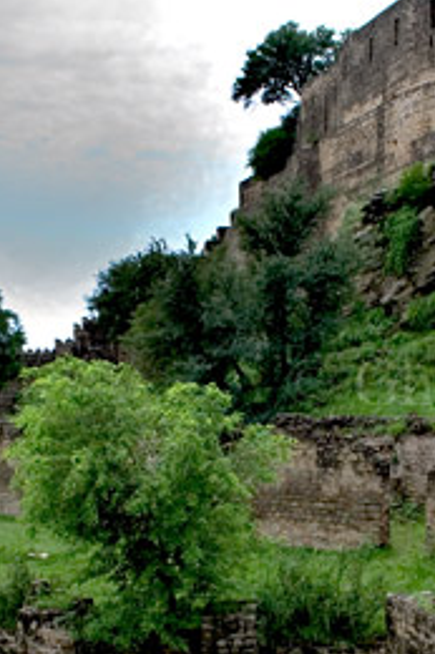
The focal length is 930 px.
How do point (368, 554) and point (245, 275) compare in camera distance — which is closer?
point (368, 554)

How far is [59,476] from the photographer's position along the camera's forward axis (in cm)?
1027

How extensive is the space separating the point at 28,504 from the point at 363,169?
109ft

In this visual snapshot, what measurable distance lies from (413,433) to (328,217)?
24.0m

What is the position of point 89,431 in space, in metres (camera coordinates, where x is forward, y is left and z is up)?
(10.46, 1.44, -1.17)

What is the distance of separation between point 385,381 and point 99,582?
18793mm

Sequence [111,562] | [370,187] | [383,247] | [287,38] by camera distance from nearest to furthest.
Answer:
[111,562] < [383,247] < [370,187] < [287,38]

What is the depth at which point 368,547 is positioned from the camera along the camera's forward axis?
16.0 m

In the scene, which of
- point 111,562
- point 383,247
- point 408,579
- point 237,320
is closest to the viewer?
point 111,562

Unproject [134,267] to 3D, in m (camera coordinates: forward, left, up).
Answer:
(49.88, 4.32, 2.96)

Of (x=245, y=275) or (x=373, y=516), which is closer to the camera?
(x=373, y=516)

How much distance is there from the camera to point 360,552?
619 inches

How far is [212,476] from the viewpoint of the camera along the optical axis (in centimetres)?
1007

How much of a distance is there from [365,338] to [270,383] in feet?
16.0

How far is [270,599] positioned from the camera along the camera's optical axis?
10.2 m

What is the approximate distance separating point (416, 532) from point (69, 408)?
29.0 ft

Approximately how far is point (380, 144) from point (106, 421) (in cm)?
3243

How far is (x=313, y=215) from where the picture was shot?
30.2 meters

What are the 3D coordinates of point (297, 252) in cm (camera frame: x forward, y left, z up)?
(2981, -251, 224)

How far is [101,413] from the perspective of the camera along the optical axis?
1060 cm

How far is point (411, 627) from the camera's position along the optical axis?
30.2 feet

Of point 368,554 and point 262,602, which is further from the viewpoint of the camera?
point 368,554

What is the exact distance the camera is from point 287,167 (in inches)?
1905
